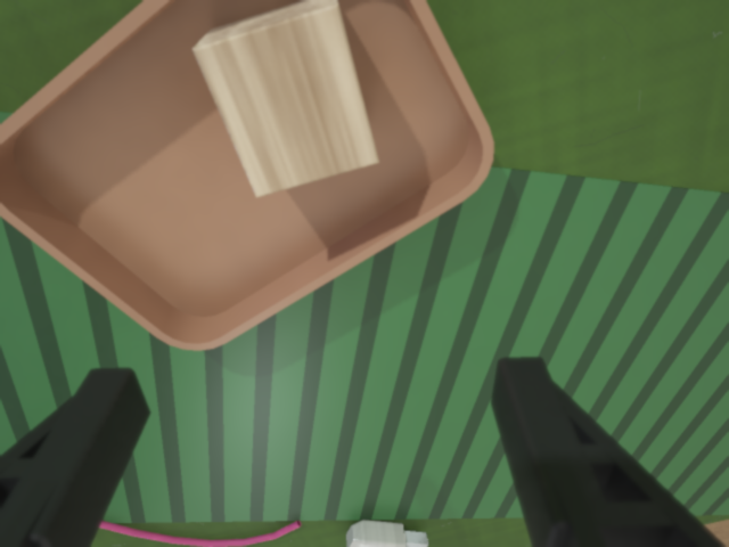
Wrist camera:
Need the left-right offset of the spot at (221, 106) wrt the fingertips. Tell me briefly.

Estimate: 2.4 cm to the left.

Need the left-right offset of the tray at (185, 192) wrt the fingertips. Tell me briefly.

Estimate: 4.6 cm to the left.

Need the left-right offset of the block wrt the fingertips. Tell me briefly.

Estimate: 0.8 cm to the left.

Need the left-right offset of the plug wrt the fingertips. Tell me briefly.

Estimate: 1.9 cm to the right.

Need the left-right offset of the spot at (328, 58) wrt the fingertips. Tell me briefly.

Estimate: 0.1 cm to the right.

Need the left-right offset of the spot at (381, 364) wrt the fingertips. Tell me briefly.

Estimate: 1.6 cm to the right.

